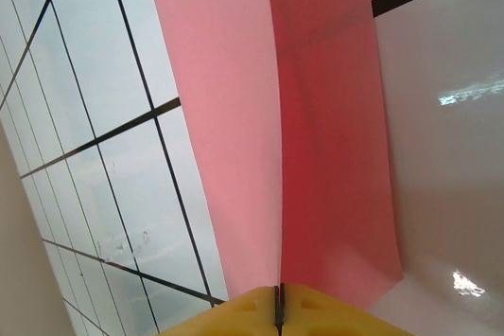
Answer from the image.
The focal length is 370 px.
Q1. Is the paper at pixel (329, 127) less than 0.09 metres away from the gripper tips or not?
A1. Yes

